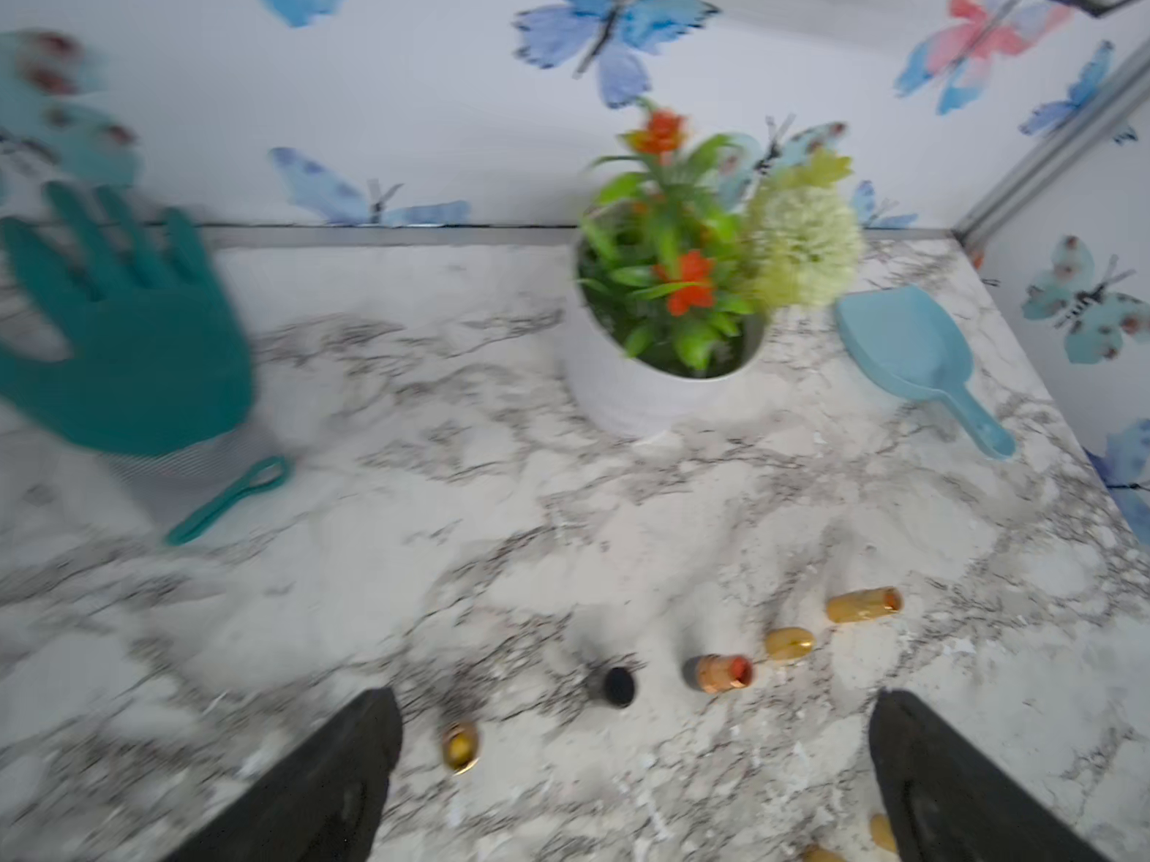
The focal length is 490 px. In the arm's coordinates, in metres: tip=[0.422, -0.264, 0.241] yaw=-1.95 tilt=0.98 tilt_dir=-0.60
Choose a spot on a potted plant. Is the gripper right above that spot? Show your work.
Potted plant: at (690, 272)
Where the gripper would land: (511, 703)
Gap right in the picture: about 0.045 m
Gap up in the picture: about 0.165 m
Picture right, in the arm's axes = (cos(yaw), sin(yaw)) = (cos(-1.95), sin(-1.95)) = (-0.370, -0.929)
Picture up, in the arm's axes = (-sin(yaw), cos(yaw)) = (0.929, -0.370)
Move = gap right * picture right + gap up * picture up = 0.045 * (-0.370, -0.929) + 0.165 * (0.929, -0.370) = (0.137, -0.103) m
Goal = tip + move = (0.422, -0.264) + (0.137, -0.103) = (0.559, -0.367) m
Distance to move = sqrt(0.137^2 + (-0.103)^2) = 0.171 m
Lined up (within 0.02 m)? 0.171 >= 0.02, so no
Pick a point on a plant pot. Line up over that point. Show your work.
Plant pot: at (631, 397)
Where the gripper would land: (511, 703)
Gap right in the picture: about 0.046 m
Gap up in the picture: about 0.153 m
Picture right, in the arm's axes = (cos(yaw), sin(yaw)) = (cos(-1.95), sin(-1.95)) = (-0.370, -0.929)
Picture up, in the arm's axes = (-sin(yaw), cos(yaw)) = (0.929, -0.370)
Move = gap right * picture right + gap up * picture up = 0.046 * (-0.370, -0.929) + 0.153 * (0.929, -0.370) = (0.125, -0.099) m
Goal = tip + move = (0.422, -0.264) + (0.125, -0.099) = (0.547, -0.363) m
Distance to move = sqrt(0.125^2 + (-0.099)^2) = 0.159 m
Lined up before moving (within 0.02 m)? 0.159 >= 0.02, so no
